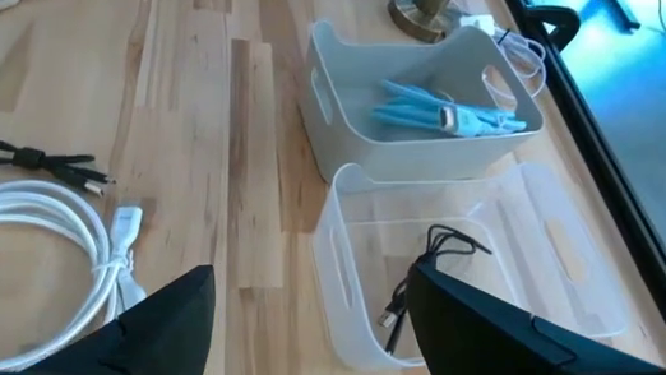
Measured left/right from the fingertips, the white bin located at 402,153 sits 9 centimeters right.
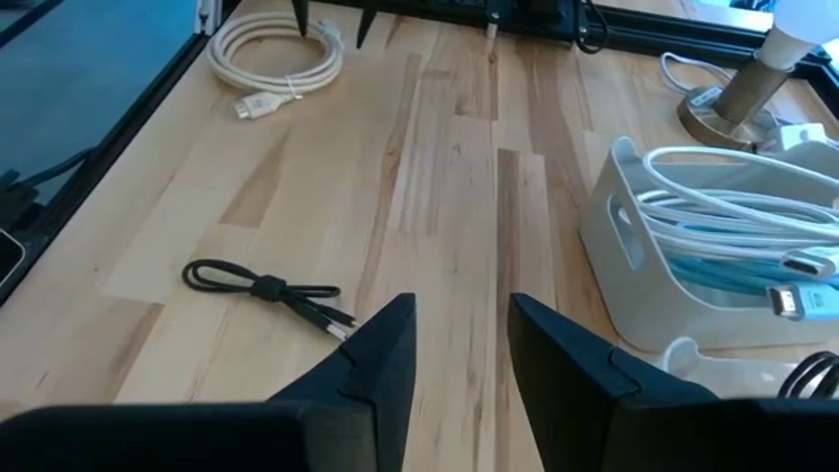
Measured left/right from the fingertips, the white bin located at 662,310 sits 13 centimeters right.
